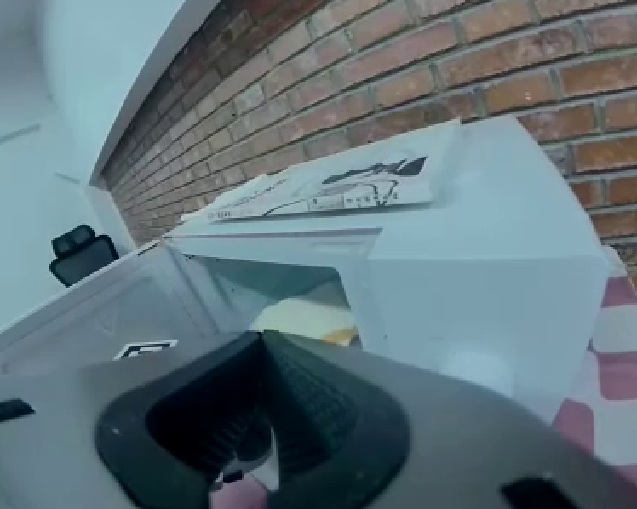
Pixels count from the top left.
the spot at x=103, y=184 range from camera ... 170.6 cm
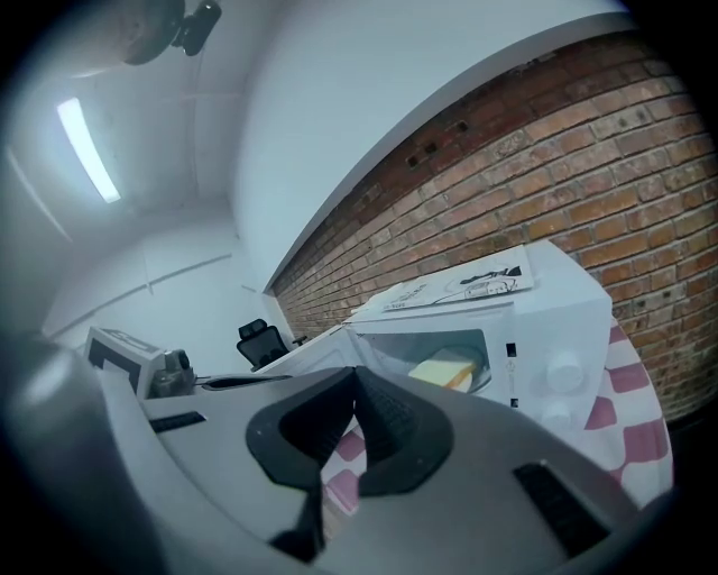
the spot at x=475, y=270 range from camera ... 26.5 cm
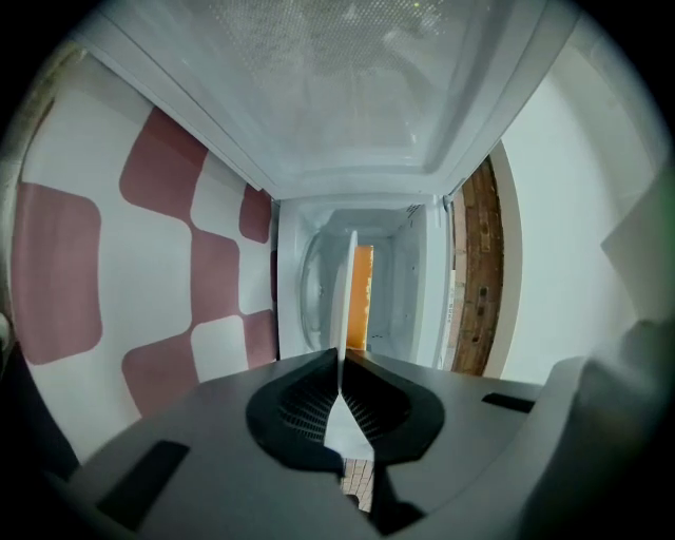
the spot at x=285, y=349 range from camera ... 22.2 cm
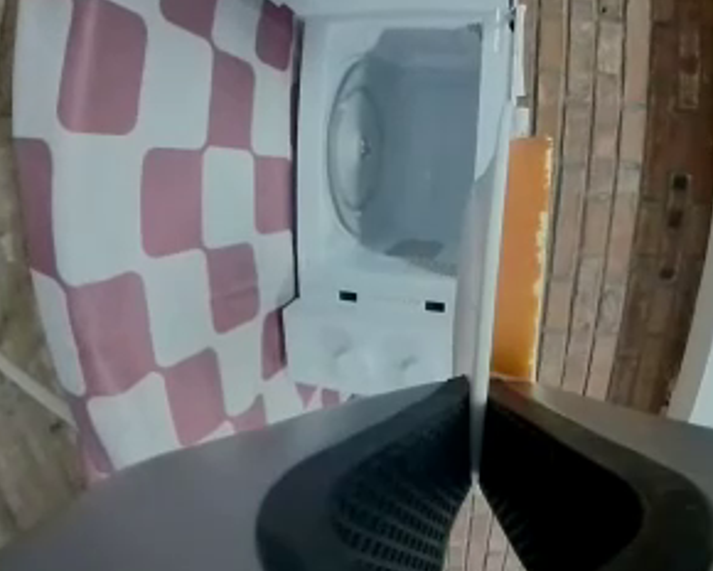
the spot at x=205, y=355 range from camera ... 36.8 cm
